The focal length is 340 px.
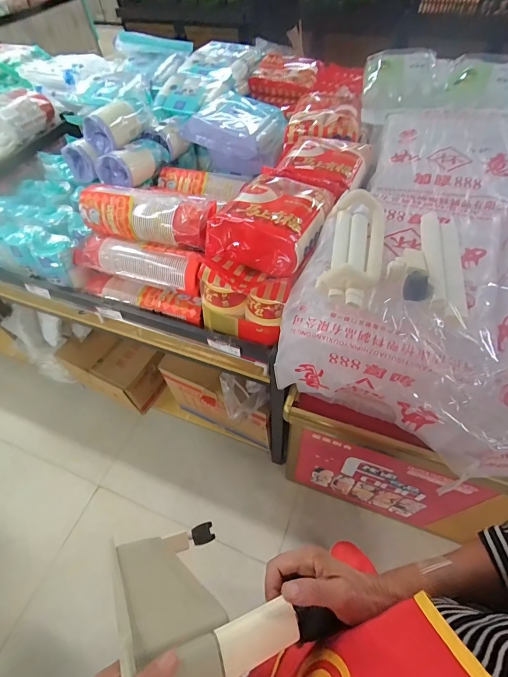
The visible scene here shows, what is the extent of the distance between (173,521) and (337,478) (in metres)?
0.704

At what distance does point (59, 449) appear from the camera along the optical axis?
62.79 inches

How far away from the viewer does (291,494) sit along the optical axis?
142.6 cm

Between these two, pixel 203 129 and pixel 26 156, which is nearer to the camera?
pixel 203 129

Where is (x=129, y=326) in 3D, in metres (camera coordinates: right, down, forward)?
(-0.384, -0.037, 1.061)

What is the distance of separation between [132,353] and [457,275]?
116.7cm

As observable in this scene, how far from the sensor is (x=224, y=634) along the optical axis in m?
0.287

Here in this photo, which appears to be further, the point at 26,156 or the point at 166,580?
the point at 26,156

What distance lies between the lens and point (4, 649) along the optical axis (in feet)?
4.118

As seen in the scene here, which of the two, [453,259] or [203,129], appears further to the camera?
[203,129]

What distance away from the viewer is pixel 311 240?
81.3 cm

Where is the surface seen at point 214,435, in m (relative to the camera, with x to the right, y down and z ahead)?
(-0.171, 0.415, 1.473)

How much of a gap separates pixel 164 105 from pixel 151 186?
0.375m

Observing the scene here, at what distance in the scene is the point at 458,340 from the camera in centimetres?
57.7

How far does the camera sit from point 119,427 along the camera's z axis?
5.199 feet

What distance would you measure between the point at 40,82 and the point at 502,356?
6.580 feet

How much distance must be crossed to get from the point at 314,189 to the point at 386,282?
14.27 inches

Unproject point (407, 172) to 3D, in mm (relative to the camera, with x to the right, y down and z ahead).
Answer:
(401, -434, 898)

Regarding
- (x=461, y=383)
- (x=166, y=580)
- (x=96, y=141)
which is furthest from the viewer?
(x=96, y=141)

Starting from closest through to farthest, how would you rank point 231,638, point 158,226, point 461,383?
point 231,638
point 461,383
point 158,226

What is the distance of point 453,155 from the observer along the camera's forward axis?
2.951ft

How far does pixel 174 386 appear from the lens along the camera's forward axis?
4.385 ft

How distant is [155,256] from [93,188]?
266 millimetres
